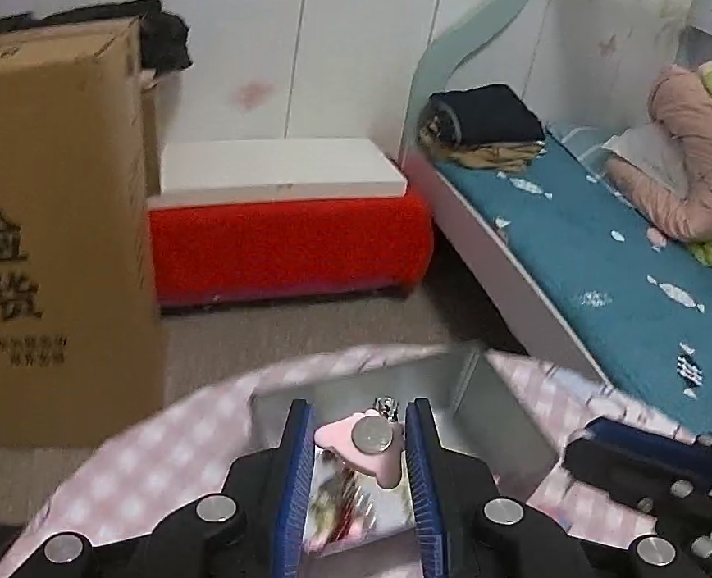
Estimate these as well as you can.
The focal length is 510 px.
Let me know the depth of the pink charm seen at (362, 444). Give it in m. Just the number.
0.13
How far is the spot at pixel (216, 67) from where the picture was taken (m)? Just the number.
1.30
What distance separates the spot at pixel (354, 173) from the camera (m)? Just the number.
1.36
